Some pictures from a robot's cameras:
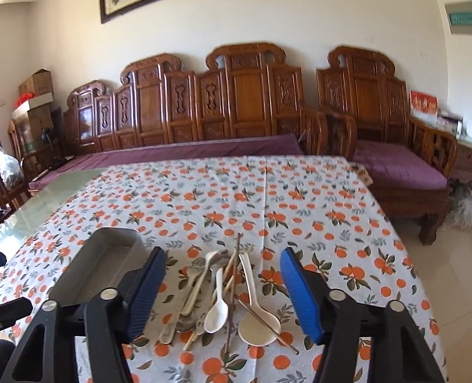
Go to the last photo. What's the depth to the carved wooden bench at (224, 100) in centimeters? 133.7
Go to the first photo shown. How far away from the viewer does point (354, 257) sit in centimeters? 34.6
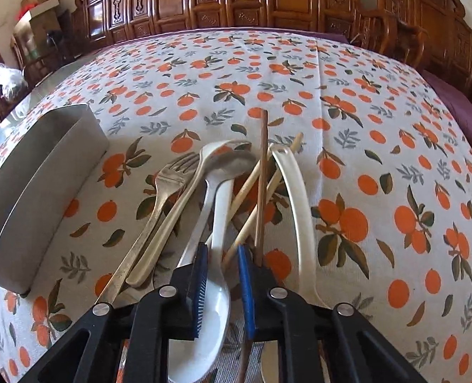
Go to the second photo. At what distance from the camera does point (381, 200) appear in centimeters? 15.4
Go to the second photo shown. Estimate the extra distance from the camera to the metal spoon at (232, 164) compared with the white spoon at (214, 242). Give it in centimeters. 4.0
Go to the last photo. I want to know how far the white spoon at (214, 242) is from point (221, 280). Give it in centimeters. 2.4
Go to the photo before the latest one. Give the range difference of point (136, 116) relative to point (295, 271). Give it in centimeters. 136.1
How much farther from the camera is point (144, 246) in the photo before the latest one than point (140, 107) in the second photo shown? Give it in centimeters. 16.1
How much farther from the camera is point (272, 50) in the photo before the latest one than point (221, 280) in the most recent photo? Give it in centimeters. 106.1
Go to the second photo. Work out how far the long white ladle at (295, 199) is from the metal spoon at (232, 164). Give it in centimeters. 6.1
